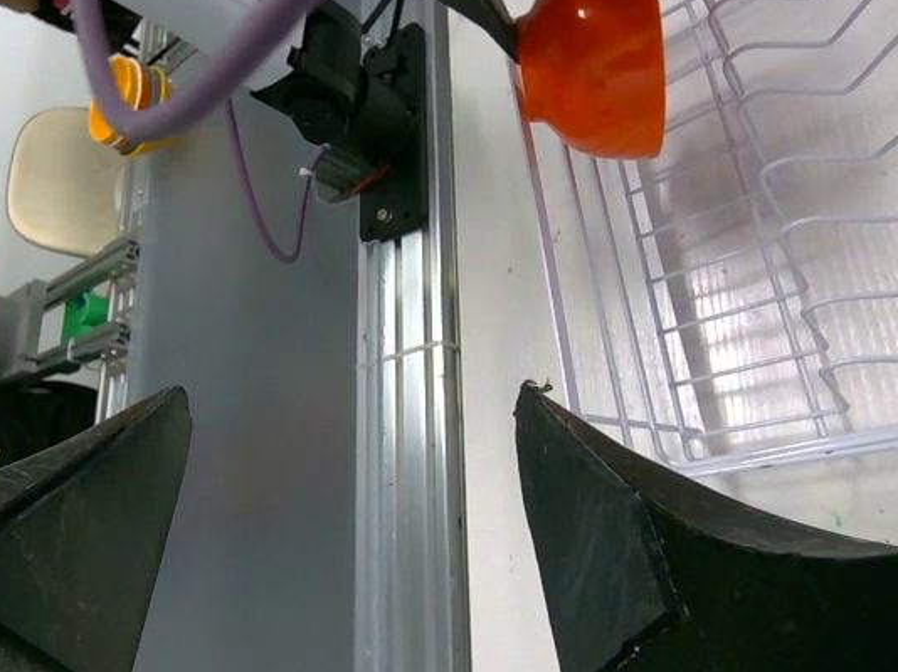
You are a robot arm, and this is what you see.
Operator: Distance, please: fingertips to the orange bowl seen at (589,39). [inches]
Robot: 8.6 in.
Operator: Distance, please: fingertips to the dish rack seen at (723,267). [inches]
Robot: 12.1 in.
